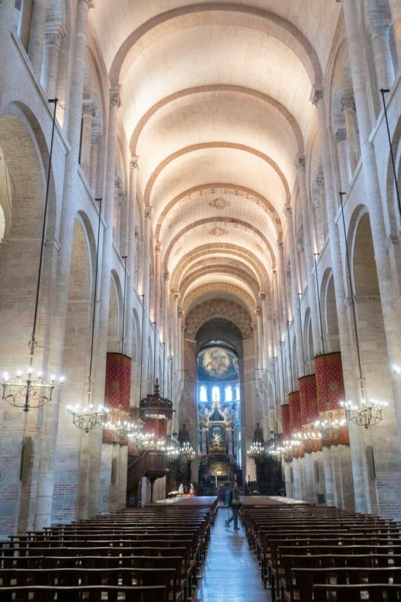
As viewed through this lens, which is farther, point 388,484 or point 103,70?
point 103,70

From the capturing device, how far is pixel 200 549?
1104 centimetres

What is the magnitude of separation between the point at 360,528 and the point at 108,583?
5731 mm

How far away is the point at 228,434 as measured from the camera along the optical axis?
5656 centimetres

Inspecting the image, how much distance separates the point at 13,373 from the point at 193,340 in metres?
40.3

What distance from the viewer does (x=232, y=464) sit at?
51094 mm

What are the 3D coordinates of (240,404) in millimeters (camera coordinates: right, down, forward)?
(3931, 10146, 50188)

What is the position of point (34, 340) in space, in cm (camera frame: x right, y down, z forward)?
(-345, 82, 1059)

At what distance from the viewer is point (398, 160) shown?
1195 cm

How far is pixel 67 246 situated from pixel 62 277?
32.9 inches

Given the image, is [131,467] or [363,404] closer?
[363,404]

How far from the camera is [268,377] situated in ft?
130

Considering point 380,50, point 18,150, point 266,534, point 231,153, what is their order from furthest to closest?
point 231,153, point 380,50, point 18,150, point 266,534

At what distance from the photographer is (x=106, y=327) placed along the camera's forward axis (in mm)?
16547

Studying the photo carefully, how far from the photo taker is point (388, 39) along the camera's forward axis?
1376cm

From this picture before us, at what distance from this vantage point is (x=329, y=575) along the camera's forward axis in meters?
6.70

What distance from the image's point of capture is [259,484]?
40.8 m

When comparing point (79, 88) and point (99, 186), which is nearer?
point (79, 88)

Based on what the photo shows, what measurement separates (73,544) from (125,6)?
18263mm

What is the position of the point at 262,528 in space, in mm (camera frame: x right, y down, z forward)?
(1192, 4390, 9859)

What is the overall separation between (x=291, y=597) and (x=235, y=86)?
23468 mm

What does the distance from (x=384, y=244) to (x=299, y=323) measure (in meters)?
13.5

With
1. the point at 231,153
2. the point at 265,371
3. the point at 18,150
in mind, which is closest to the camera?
the point at 18,150
